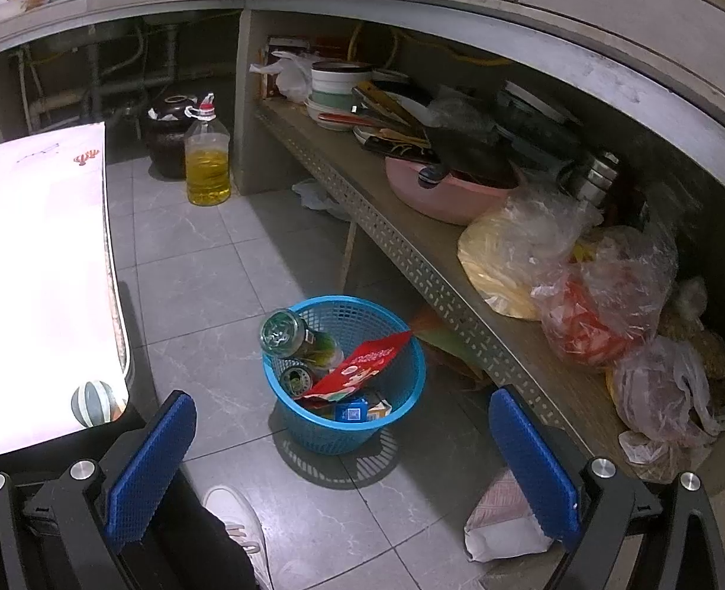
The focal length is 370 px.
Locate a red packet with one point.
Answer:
(359, 366)

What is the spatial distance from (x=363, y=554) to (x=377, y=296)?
623 millimetres

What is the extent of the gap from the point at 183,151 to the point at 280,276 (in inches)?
25.72

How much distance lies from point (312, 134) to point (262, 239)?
15.26 inches

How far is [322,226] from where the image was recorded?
3.788 feet

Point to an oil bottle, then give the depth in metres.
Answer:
(208,162), 1.056 metres

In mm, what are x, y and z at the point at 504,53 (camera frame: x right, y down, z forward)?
(137, -224, 265)

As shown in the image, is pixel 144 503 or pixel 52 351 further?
pixel 52 351

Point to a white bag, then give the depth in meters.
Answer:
[507, 518], 0.475 meters

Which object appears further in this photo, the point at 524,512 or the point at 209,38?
the point at 209,38

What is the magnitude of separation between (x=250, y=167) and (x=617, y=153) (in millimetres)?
1086

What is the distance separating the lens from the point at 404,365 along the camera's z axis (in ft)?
1.973

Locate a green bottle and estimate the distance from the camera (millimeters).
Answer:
(300,340), 493 millimeters

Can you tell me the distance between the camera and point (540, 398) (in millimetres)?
383

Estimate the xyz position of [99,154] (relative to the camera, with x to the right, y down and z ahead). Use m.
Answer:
(-0.361, -0.196, 0.380)

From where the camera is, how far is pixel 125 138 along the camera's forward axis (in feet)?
4.256

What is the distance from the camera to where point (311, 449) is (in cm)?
63.3

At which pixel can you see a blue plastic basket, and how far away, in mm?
(344,430), 464 mm

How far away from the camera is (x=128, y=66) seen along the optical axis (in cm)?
103.0

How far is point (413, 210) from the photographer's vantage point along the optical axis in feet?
1.979

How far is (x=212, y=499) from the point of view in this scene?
20.19 inches

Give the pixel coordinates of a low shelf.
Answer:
(403, 233)
